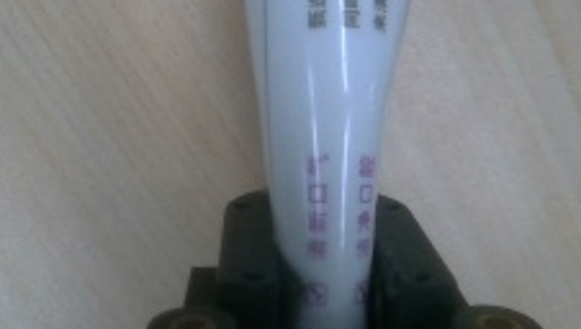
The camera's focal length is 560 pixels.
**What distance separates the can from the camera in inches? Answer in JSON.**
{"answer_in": null}

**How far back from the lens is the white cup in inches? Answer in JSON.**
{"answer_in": null}

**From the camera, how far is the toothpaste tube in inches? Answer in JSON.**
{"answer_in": 3}

